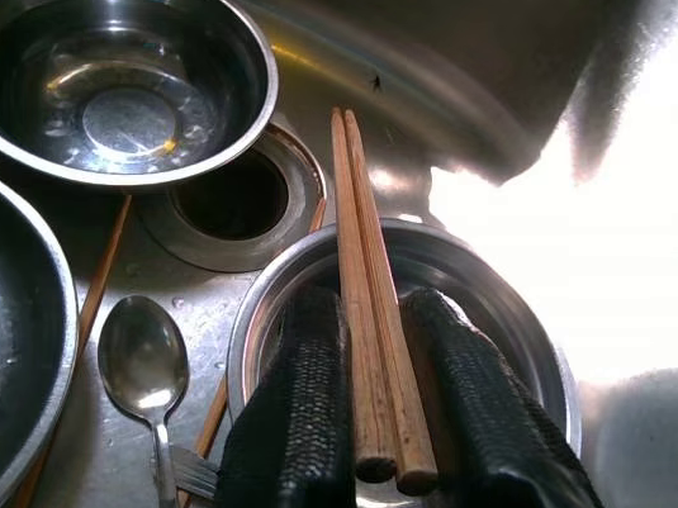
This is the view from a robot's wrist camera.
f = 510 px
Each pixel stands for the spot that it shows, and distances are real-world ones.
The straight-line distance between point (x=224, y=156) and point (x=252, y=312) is 3.0 in.
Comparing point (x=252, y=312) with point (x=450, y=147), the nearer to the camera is point (x=252, y=312).
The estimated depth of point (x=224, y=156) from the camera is 9.7 in.
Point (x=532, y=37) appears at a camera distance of 11.8 in.
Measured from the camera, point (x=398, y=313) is 3.9 in away.
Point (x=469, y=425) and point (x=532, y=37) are 11.6 in apart.
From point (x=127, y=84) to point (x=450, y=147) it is 8.0 in.
